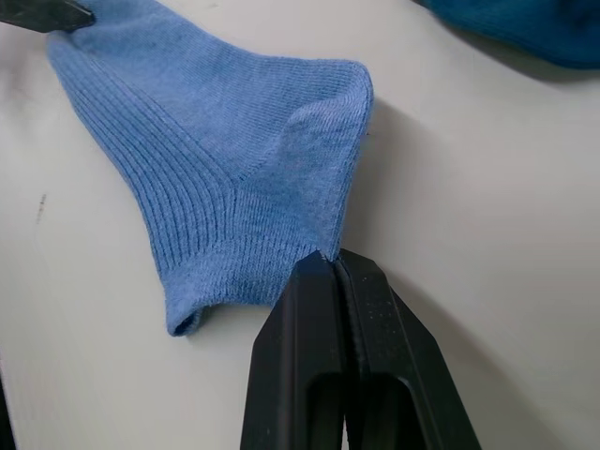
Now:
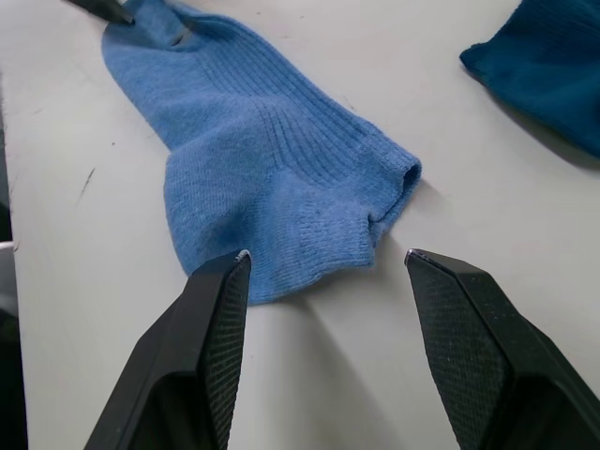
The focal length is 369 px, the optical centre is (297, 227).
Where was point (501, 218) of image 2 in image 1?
[463, 160]
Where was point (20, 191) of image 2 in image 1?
out of view
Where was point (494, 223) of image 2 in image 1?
[457, 167]
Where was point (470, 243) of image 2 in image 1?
[433, 195]
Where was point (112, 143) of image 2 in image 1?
[59, 164]
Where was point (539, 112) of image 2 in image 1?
[489, 28]
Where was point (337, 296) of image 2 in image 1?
hidden
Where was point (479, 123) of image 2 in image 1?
[427, 55]
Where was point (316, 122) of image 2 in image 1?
[251, 95]
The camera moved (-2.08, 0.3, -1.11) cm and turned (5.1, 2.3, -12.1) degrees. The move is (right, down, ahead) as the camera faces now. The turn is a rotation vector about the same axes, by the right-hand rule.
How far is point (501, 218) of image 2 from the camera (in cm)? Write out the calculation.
Match in image 1: (463, 160)
Lens distortion: small
Without the rotation = (463, 160) rotated by (-5.1, -2.3, 12.1) degrees = (451, 228)
Disparity in x = 451 - 501 = -50 px
Pixels from centre = 451 - 297 = 154 px
Depth = (focal length × move right - pixels from centre × move ahead) / disparity = (369 × (-2.08) - 154 × (-1.11)) / (-50) = (-767.52 - (-170.94)) / (-50) = -596.58 / (-50) = 11.9 cm
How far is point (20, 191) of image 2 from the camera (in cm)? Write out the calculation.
Match in image 1: out of view, so can't triangulate
Depth by eye ≈ 18.9 cm
